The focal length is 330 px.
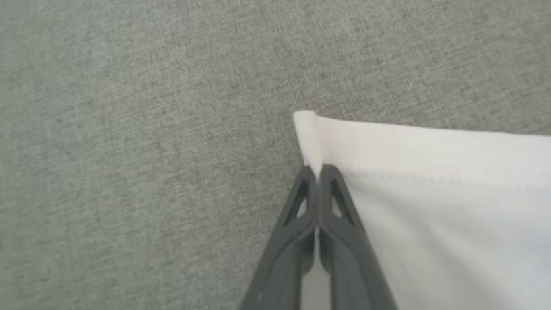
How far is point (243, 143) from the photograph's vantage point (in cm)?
10.3

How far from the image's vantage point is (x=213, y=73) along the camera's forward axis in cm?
11.2

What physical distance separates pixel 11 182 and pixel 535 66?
179 mm

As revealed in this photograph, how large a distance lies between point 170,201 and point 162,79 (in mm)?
42

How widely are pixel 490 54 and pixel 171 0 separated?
0.377 ft

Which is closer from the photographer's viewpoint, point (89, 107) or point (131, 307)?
point (131, 307)

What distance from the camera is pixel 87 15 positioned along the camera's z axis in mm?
137

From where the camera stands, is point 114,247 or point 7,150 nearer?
point 114,247

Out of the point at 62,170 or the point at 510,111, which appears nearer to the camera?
the point at 510,111

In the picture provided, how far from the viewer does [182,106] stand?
11.2 cm

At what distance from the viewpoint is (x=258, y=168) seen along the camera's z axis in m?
0.10

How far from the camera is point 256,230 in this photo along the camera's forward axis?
0.10 meters

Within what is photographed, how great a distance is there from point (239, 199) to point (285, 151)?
1.9cm

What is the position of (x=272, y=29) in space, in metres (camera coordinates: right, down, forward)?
(-0.001, -0.043, 0.112)

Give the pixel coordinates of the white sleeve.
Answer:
(523,230)

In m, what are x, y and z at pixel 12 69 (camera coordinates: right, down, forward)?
(-0.105, -0.034, 0.139)

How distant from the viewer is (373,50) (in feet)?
0.34

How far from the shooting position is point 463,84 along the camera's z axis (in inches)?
3.78
